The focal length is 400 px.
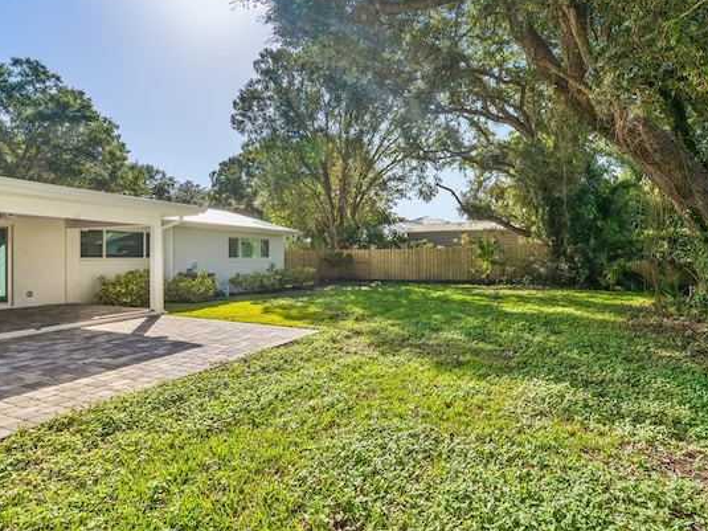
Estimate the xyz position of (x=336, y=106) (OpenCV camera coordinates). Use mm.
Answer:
(-770, -7459, 19079)

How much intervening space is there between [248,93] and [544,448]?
20645 mm

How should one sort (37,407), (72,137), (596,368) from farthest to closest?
1. (72,137)
2. (596,368)
3. (37,407)

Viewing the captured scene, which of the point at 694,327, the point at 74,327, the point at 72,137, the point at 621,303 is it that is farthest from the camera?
the point at 72,137

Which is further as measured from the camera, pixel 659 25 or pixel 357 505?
pixel 659 25

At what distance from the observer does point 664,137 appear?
6.82 meters

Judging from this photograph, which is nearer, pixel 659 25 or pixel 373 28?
pixel 659 25

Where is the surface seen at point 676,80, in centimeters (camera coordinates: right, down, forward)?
(525, -301, 627)

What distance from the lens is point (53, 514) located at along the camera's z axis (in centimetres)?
246

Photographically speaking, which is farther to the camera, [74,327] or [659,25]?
[74,327]

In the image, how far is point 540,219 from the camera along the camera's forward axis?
1459 centimetres

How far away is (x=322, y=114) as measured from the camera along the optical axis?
1940 cm

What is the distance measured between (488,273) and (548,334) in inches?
395

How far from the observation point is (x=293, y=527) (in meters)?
2.28

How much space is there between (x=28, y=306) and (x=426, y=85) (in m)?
11.4

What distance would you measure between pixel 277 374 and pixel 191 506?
2.56 metres

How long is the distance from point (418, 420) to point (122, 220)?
26.0 feet

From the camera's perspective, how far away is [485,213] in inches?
649

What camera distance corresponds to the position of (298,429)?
3.46m

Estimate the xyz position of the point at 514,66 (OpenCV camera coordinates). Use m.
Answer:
(5.25, -6.49, 12.94)

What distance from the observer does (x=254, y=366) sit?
5.41 meters

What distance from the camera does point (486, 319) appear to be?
8.47 meters

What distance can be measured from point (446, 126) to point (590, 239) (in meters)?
6.73
